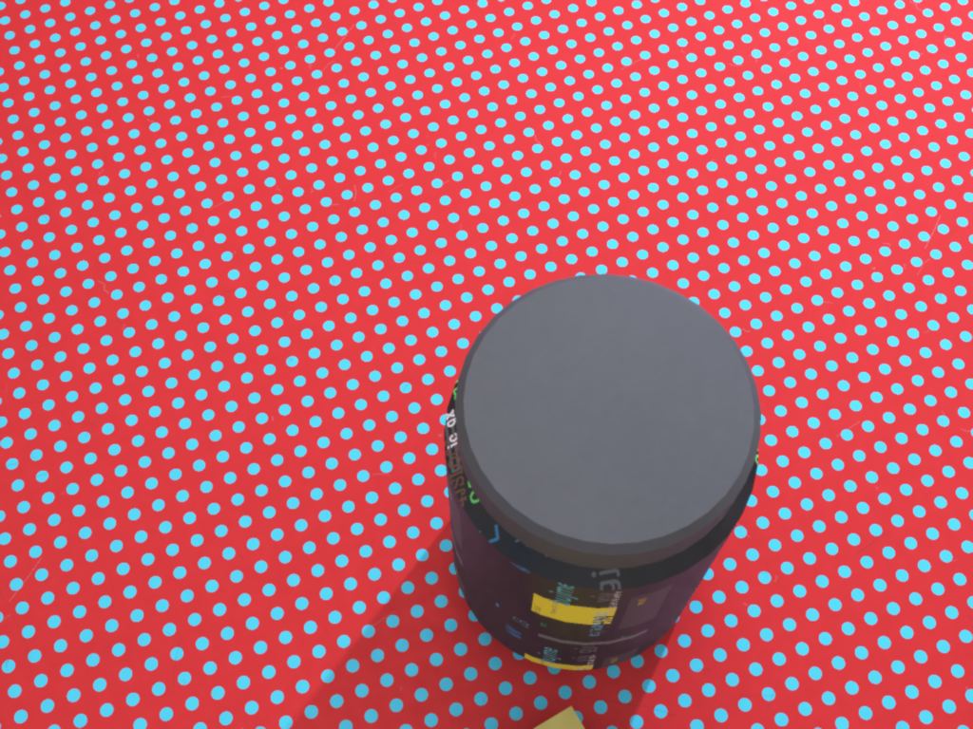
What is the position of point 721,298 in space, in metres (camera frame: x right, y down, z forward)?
(0.084, -0.023, 0.426)

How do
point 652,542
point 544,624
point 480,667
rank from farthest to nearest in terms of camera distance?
point 480,667 > point 544,624 > point 652,542

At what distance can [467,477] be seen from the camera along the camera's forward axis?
0.282 meters

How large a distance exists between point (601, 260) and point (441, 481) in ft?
0.334

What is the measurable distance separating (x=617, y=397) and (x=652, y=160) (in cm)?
19.5

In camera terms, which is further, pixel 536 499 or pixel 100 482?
pixel 100 482

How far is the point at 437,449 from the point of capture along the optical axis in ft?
1.315

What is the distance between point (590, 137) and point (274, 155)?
0.393ft

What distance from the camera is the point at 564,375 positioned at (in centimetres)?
28.0

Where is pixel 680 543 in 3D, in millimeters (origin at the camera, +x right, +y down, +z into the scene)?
(43, 40, 268)

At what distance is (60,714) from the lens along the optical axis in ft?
1.193

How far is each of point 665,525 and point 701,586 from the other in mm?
125

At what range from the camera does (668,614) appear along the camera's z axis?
32.8 cm

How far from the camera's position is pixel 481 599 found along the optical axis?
341mm

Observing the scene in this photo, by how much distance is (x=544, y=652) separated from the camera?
34.9cm

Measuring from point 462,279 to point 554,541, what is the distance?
18.0 centimetres

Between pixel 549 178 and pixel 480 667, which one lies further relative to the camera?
pixel 549 178

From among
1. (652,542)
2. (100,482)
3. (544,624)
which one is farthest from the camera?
(100,482)

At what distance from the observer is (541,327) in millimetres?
286

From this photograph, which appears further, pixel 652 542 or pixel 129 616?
pixel 129 616

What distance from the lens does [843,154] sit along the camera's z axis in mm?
452

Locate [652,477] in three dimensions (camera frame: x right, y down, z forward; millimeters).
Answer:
(37, 26, 269)

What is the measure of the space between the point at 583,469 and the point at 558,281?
0.049m
